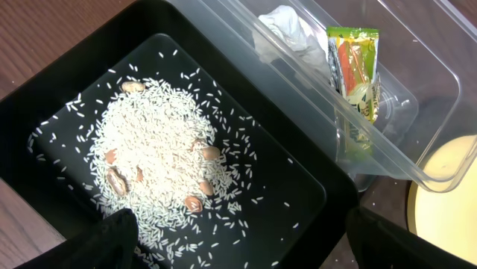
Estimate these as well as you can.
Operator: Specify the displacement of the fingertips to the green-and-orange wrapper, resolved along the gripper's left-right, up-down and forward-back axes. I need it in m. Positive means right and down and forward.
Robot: [0.117, -0.022, 0.180]
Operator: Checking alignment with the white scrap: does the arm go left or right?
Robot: right
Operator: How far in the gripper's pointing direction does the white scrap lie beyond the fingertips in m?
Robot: 0.182
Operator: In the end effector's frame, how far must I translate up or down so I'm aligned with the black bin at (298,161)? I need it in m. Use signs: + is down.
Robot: 0.062
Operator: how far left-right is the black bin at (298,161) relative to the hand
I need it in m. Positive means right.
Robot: 0.060
